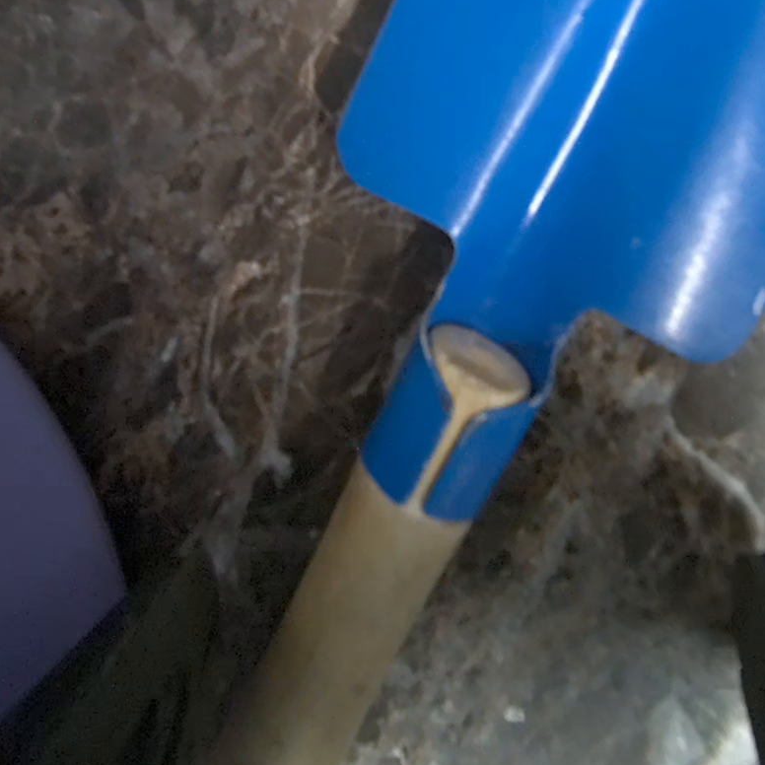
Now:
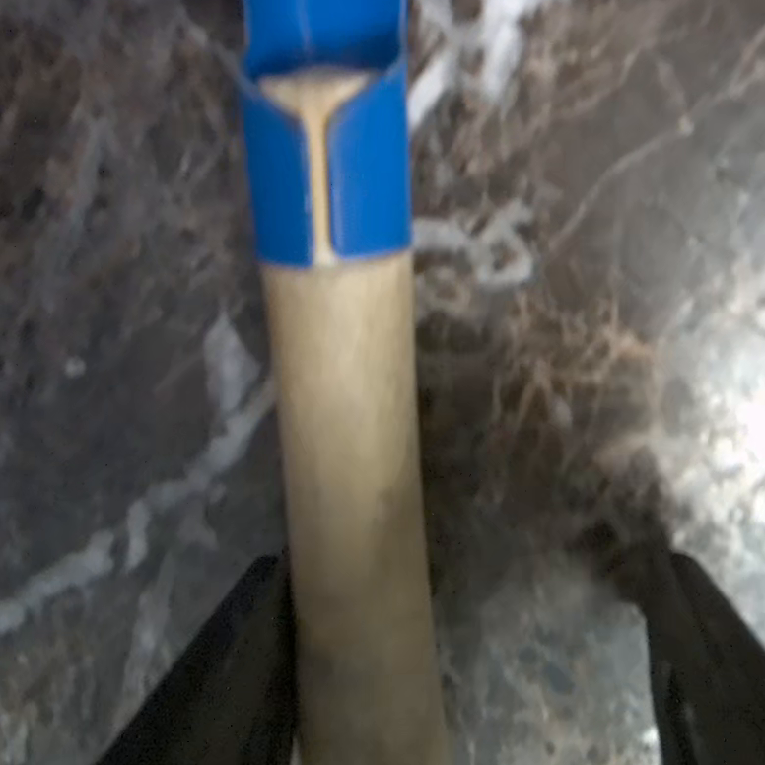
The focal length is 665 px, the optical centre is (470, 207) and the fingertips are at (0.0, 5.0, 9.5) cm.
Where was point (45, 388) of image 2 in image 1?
[482, 730]
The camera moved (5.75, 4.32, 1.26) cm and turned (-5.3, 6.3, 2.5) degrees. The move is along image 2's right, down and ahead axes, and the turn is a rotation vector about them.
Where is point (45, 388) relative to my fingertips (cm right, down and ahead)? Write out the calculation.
Same point in image 1: (482, 730)
Lens distortion: small
Corrected for the turn = (482, 730) rotated by (5.3, -6.3, -2.5) degrees = (430, 639)
Parallax in x = 430 - 45 = 385 px
Pixels from centre = 430 - 470 = -40 px
Depth = (focal length * move right - pixels from centre * move ahead) / parallax = (665 * 5.75 - (-40) * 1.26) / 385 = (3823.75 - (-50.4)) / 385 = 3874.15 / 385 = 10.1 cm
Right of the camera ≈ -6.5 cm
Down from the camera ≈ 2.6 cm
From the fingertips = (right, down, depth) - fingertips = (-6.5, 2.6, 10.1) - (0.0, 5.0, 9.5) = (-6.5, -2.4, 0.6) cm
Between the fingers? no
